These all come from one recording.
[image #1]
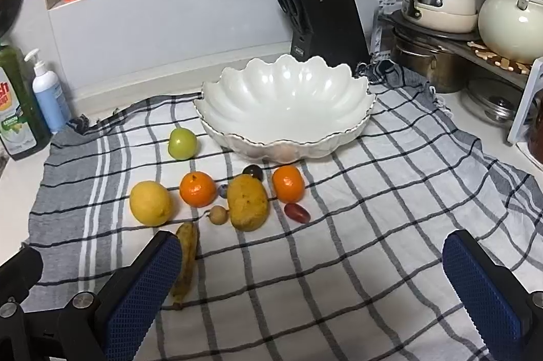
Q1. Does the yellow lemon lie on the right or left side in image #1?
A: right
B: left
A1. B

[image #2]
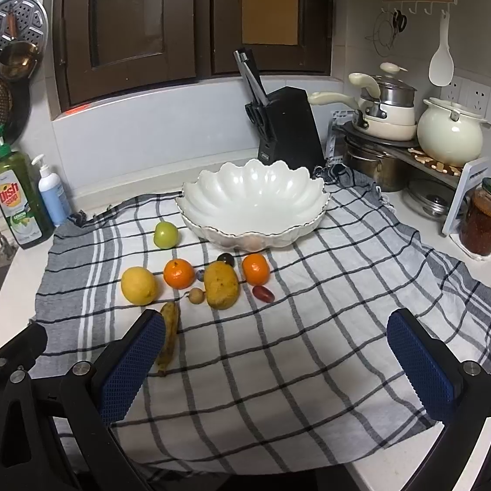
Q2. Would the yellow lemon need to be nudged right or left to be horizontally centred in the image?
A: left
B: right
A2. B

